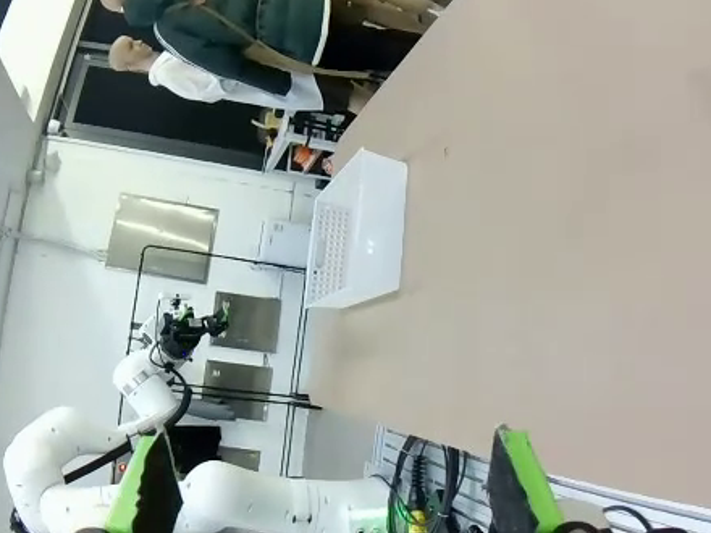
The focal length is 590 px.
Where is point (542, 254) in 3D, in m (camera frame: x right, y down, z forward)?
(0.168, -0.011, 0.510)

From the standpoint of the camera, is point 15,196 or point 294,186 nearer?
point 15,196

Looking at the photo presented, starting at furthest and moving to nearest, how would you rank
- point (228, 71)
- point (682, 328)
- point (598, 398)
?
point (228, 71) > point (598, 398) > point (682, 328)

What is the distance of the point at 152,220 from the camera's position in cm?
428.5

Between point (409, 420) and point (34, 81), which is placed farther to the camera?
point (34, 81)

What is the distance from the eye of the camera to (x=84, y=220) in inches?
162.51

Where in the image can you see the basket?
[357,235]

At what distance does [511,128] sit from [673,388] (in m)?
0.34

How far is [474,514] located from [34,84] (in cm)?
433.5

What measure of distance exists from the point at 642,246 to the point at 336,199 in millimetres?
721

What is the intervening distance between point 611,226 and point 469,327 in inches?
9.02

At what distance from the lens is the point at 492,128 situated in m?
0.63

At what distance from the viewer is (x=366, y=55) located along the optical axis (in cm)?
227.9

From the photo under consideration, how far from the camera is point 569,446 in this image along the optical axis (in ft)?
1.40

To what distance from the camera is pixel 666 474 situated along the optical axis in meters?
0.33

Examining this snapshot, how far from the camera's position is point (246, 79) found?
2.25 meters

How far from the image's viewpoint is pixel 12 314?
149.70 inches

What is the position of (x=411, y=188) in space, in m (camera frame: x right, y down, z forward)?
(0.081, -0.113, 0.843)
